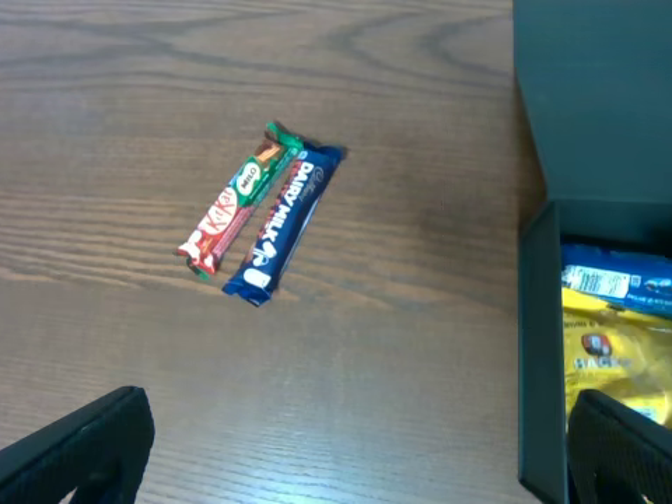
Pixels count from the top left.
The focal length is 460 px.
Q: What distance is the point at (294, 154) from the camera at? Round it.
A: Looks like 39 cm.
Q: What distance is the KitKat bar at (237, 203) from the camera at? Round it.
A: Looks like 38 cm.
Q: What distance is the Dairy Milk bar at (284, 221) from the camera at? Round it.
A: Looks like 36 cm.
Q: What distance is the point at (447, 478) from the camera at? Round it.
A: Looks like 32 cm.
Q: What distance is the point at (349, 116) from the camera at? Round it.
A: Looks like 41 cm.
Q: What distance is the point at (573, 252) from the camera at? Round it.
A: Looks like 31 cm.
